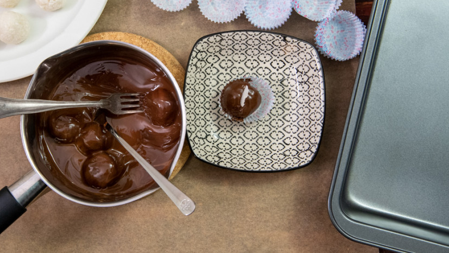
the paper cupcake liner seen at x=263, y=103 - width = 6.3 cm
the paper cupcake liner seen at x=263, y=103 distance from lens = 55.7 cm
the square patterned plate seen at x=285, y=116 camera range = 55.7 cm
